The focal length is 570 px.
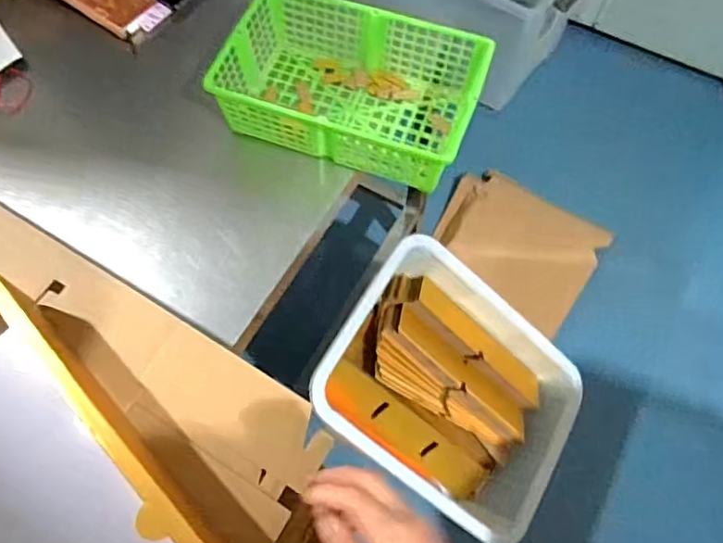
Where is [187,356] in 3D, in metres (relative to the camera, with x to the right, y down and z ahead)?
(-0.173, 0.084, 0.560)

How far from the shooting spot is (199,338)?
56.6 cm

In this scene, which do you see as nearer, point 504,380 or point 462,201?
point 504,380

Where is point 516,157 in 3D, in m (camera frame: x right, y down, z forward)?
(0.454, -0.339, 1.711)

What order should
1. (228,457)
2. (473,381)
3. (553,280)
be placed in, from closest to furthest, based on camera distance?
(228,457), (473,381), (553,280)

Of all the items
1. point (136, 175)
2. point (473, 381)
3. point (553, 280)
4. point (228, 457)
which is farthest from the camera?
point (553, 280)

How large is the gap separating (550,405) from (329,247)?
2.148 feet

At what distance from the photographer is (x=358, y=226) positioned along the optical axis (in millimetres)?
1583

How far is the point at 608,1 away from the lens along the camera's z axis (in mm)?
1619

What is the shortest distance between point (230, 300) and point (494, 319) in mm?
639

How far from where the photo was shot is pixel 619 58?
1690 mm

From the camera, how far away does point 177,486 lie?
0.531 metres

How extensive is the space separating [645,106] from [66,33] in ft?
4.945

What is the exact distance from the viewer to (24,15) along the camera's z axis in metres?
0.892

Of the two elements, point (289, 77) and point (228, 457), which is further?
point (289, 77)

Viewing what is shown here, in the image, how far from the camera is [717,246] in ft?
5.069

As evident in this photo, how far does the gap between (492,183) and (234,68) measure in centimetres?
89.1

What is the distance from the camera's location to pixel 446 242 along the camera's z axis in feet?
4.818

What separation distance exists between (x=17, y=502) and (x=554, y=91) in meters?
1.693

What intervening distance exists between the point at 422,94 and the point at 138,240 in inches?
17.69

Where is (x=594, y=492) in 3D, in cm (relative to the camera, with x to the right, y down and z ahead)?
(51.2, 48.6, 130.4)

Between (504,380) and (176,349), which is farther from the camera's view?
(504,380)

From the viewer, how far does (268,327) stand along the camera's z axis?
1.301 meters
